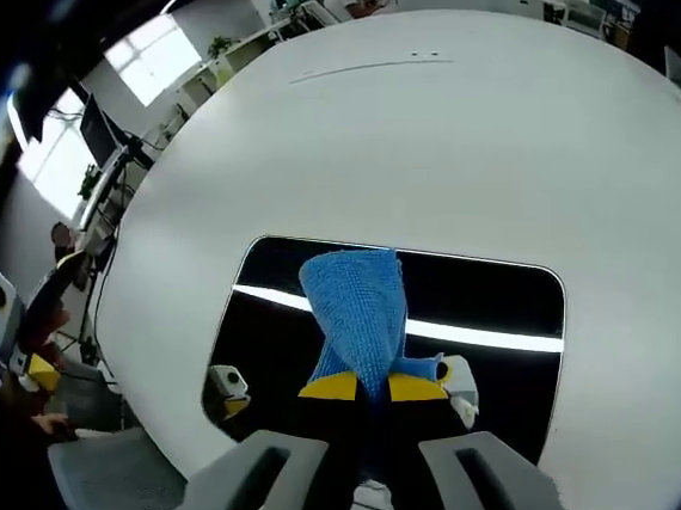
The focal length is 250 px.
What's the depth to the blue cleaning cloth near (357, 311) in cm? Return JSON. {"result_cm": 10}
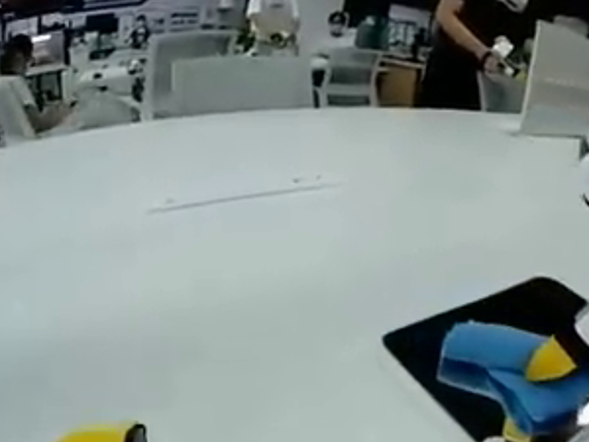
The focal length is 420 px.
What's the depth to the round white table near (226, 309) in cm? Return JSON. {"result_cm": 37}
